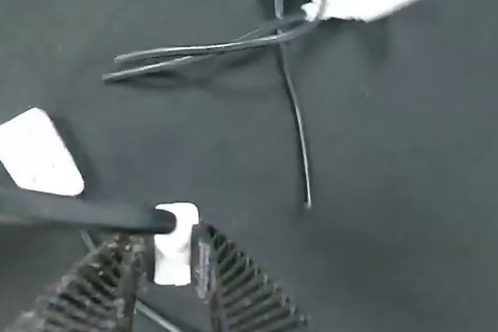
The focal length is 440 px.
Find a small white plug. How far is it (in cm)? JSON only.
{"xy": [174, 259], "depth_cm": 13.3}
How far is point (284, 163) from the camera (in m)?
0.272
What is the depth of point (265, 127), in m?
0.270
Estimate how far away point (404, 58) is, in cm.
28.2
